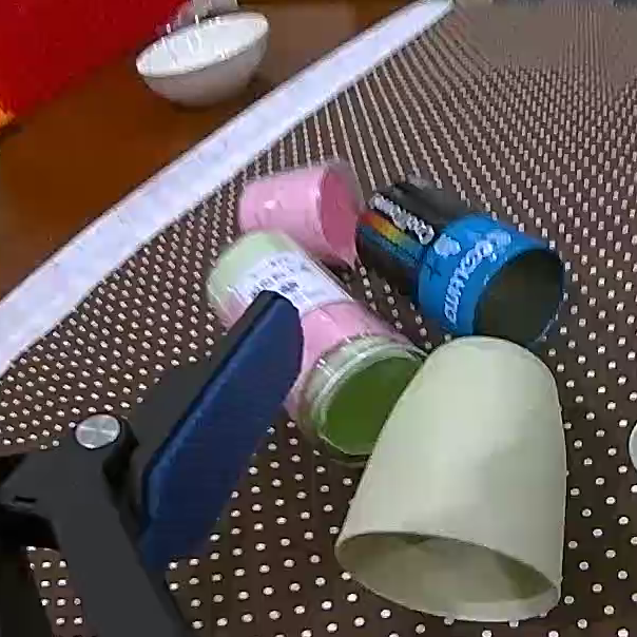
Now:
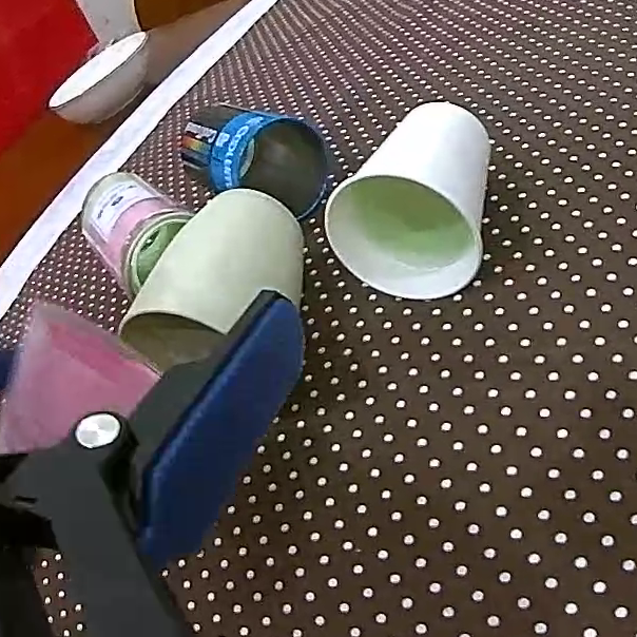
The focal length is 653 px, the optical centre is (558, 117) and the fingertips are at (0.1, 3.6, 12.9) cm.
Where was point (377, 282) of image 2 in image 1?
out of view
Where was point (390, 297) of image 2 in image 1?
out of view
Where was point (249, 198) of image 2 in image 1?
[516, 359]
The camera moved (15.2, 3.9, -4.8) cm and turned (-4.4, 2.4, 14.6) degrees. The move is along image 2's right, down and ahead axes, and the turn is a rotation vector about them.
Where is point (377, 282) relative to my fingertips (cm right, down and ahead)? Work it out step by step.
Same point in image 1: out of view, so can't triangulate
Depth by eye: about 29.8 cm
Right of the camera: about -8.7 cm
Down from the camera: about 7.9 cm
Offset = (right, down, depth) - fingertips = (-8.7, 7.9, 29.8) - (0.1, 3.6, 12.9) = (-8.8, 4.3, 16.9) cm
Between the fingers? no
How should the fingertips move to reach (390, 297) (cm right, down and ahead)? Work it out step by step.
Same point in image 1: out of view, so can't triangulate
Depth by eye: about 30.2 cm
Right of the camera: about -8.2 cm
Down from the camera: about 8.8 cm
Offset = (right, down, depth) - fingertips = (-8.2, 8.8, 30.2) - (0.1, 3.6, 12.9) = (-8.3, 5.2, 17.3) cm
Between the fingers? no
